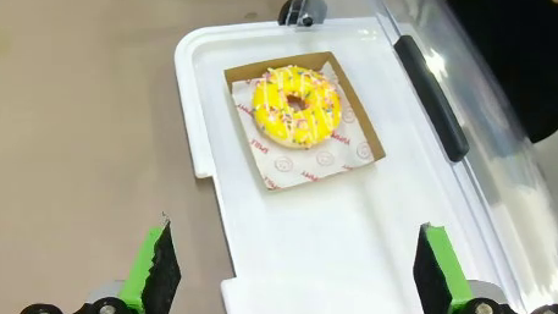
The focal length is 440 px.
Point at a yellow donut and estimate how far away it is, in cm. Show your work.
Location: (298, 110)
Edge pixels: (253, 107), (340, 107)
Size in the image = 340 - 253 = 87 px
Physical size ≈ 9.1 cm
Distance from the camera = focal length * physical size / size in the image = 440 * 9.1 / 87 = 46.0 cm
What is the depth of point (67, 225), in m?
0.372
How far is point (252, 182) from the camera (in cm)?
42.3
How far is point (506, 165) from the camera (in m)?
0.472
